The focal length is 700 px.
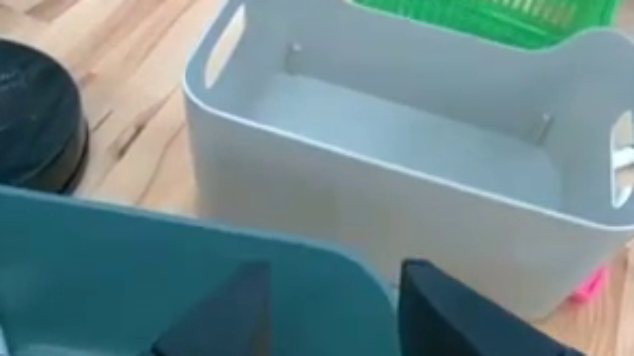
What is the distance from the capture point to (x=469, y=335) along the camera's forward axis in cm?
8.1

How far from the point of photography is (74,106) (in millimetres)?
341

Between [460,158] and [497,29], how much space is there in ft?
0.251

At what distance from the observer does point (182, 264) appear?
24.9cm

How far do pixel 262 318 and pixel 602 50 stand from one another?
1.040 feet

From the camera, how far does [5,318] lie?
272mm

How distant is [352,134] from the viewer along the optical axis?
394 mm

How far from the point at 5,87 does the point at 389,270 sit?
21.1 cm

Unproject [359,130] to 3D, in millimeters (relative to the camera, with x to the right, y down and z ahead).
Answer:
(23, -27, 396)

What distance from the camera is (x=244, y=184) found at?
306 millimetres

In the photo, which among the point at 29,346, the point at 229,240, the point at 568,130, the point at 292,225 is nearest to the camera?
the point at 229,240

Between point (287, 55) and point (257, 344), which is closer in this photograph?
point (257, 344)

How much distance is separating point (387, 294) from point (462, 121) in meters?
0.207

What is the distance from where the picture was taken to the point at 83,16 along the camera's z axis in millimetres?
433

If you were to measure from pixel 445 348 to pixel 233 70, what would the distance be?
0.956ft

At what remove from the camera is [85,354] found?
0.909 feet

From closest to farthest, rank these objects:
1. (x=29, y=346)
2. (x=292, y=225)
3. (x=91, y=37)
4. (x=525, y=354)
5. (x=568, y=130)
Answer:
(x=525, y=354)
(x=29, y=346)
(x=292, y=225)
(x=568, y=130)
(x=91, y=37)

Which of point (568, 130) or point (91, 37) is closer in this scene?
point (568, 130)

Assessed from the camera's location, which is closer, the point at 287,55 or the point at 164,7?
the point at 287,55

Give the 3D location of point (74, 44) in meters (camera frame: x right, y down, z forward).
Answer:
(-0.147, -0.081, 0.414)

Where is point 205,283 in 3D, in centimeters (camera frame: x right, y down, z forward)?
(-4.1, 3.9, 25.4)

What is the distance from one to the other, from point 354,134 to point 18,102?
179mm

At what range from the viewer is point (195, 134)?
0.294m
